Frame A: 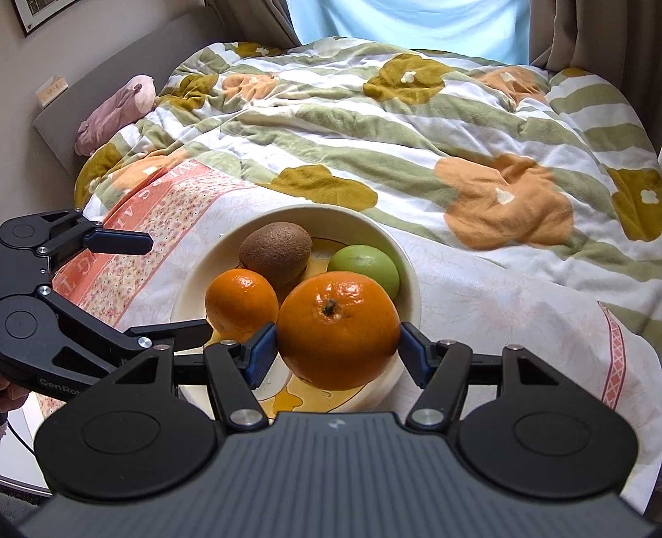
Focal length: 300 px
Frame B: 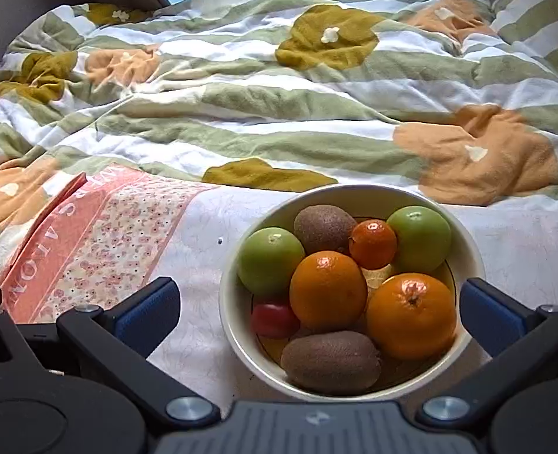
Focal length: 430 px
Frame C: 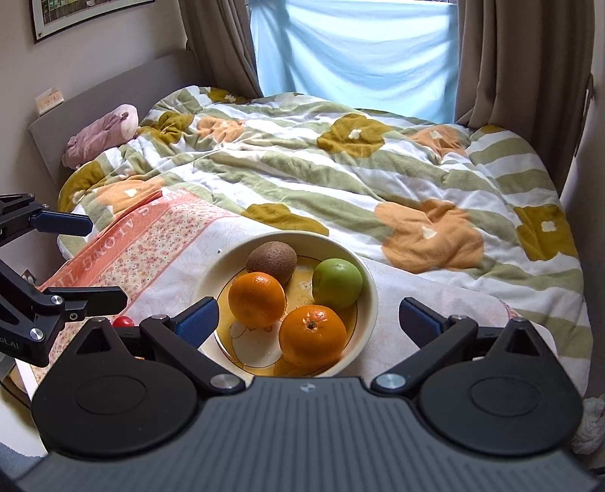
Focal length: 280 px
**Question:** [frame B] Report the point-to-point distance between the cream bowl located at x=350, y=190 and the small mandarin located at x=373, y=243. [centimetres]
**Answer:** They're about 9cm apart.

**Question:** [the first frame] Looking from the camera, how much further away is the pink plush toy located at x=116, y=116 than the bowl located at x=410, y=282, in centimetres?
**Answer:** The pink plush toy located at x=116, y=116 is farther by 67cm.

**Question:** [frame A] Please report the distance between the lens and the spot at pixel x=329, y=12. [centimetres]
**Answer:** The spot at pixel x=329, y=12 sits about 120cm away.

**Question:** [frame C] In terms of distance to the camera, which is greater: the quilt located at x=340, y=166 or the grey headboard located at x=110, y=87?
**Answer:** The grey headboard lies farther out.

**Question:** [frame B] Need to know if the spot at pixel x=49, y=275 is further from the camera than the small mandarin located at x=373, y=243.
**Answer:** Yes

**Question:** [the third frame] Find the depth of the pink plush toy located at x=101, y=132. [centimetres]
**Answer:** I'd estimate 95cm.

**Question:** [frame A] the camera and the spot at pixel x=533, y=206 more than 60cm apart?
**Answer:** No

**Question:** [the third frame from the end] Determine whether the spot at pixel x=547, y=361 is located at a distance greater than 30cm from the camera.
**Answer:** No

